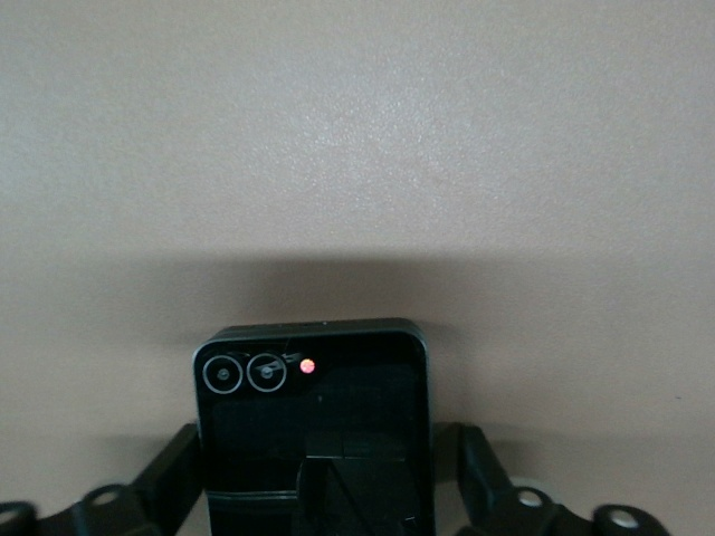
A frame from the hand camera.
In its own frame, the gripper should go toward the slim black phone by 0 centimeters left and 2 centimeters up.
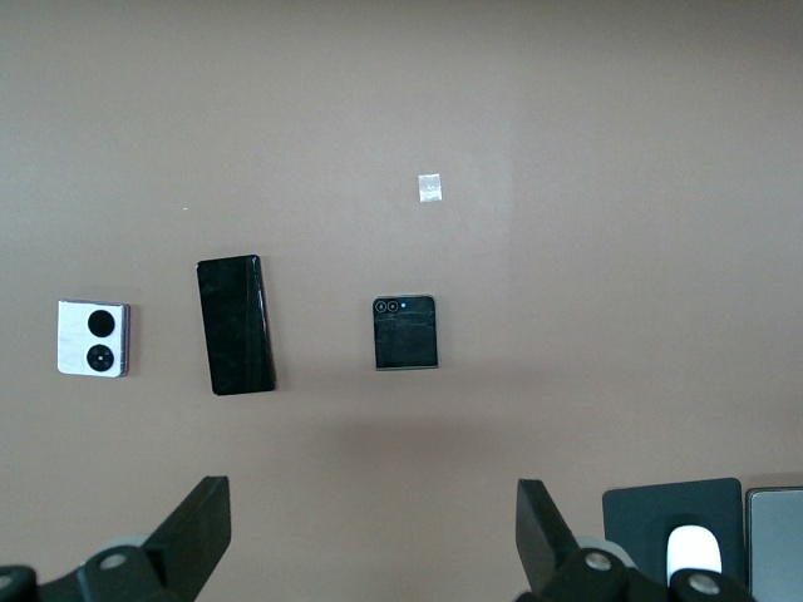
In its own frame, the gripper should go toward the slim black phone at (x=230, y=282) by 19 centimeters left and 5 centimeters up.
